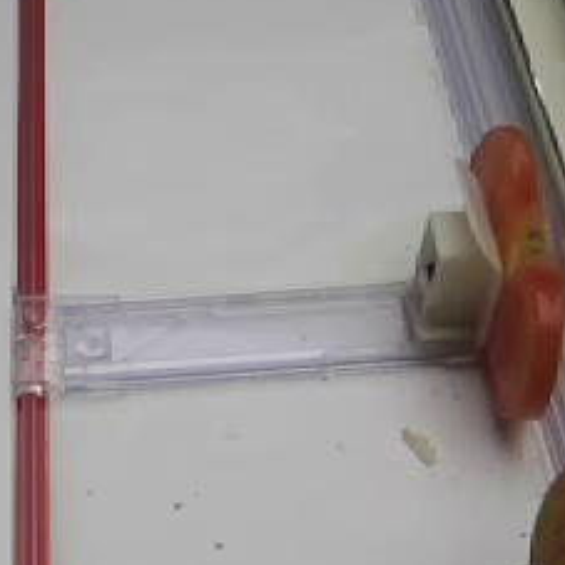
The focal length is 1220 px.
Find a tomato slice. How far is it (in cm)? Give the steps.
Pixel: (523, 344)
Endpoints: (510, 420), (538, 261)
Apparent size = sqrt((538 - 510)^2 + (420 - 261)^2) = 161 px
Physical size ≈ 4.7 cm
Distance from the camera = focal length * physical size / apparent size = 1220 * 4.7 / 161 = 35.6 cm
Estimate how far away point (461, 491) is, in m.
0.374
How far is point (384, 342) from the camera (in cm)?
40.7
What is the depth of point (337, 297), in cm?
41.8
